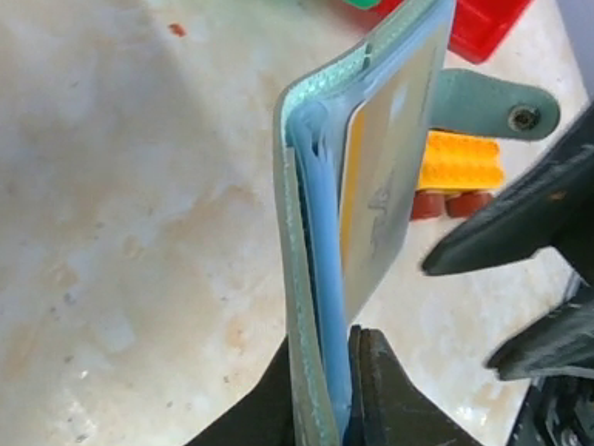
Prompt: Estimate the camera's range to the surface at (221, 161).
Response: about 283 millimeters

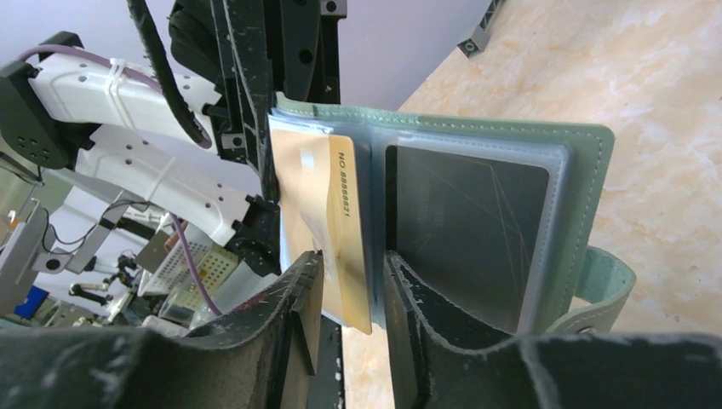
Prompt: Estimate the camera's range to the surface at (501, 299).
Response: about 122 millimeters

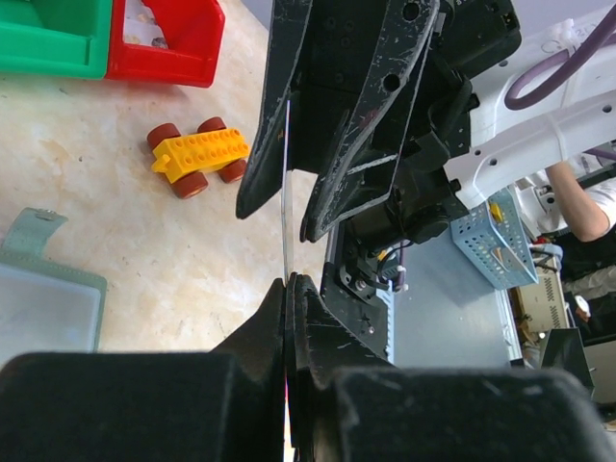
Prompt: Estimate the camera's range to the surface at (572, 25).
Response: about 325 millimeters

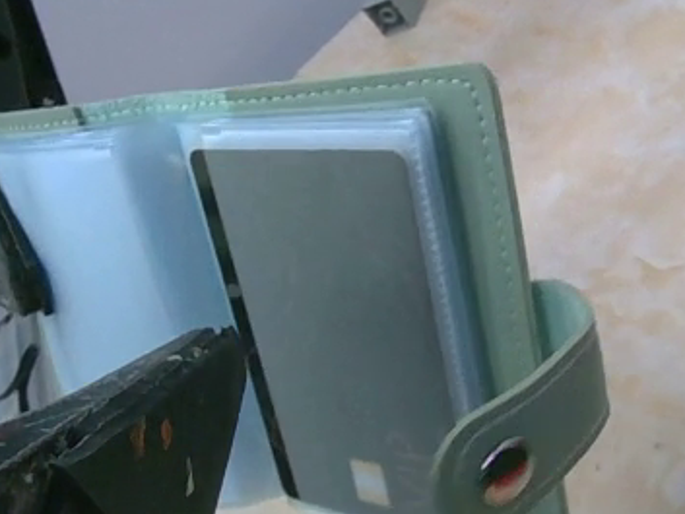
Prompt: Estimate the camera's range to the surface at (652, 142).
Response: about 407 millimeters

